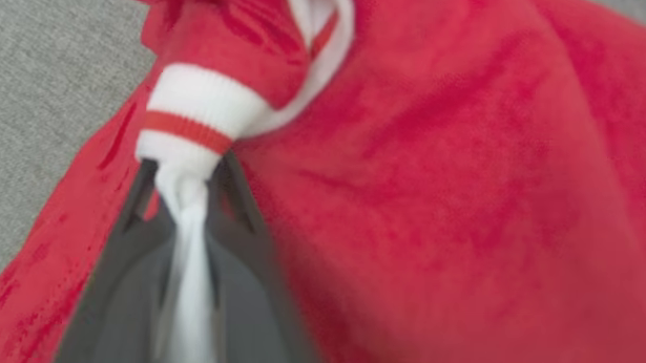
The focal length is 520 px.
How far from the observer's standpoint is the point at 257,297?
0.231 ft

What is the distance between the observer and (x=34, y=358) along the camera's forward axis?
123 millimetres

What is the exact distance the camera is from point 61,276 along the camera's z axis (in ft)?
0.402

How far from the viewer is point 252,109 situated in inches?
3.55

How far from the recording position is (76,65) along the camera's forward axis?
0.135 metres

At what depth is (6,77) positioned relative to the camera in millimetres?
136

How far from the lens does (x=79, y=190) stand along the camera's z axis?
12.6 centimetres

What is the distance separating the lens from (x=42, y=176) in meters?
0.134

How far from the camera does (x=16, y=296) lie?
12.4 cm

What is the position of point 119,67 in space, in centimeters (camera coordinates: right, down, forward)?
(-5.6, -3.2, 13.4)
